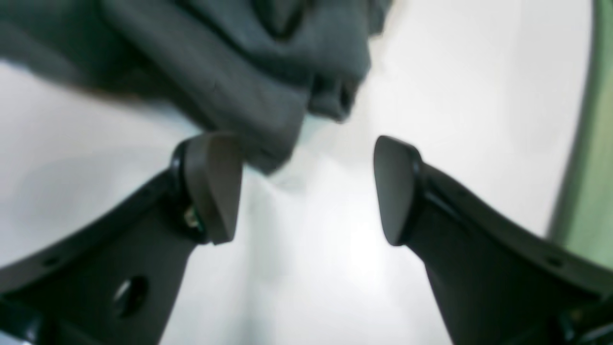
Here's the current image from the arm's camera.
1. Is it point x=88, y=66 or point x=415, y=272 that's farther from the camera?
Point x=415, y=272.
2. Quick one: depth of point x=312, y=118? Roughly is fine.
~149 millimeters.
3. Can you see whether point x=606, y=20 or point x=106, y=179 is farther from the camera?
Point x=606, y=20.
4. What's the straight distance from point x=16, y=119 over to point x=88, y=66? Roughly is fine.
~36 millimeters.
